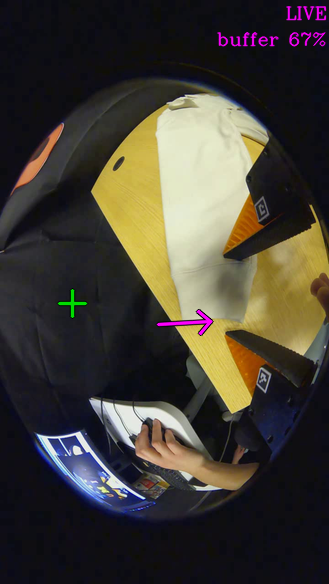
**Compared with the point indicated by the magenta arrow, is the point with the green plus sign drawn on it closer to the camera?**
no

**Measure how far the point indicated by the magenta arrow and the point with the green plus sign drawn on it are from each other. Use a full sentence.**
The real-world distance between the point indicated by the magenta arrow and the point with the green plus sign drawn on it is approximately 57.2 centimeters.

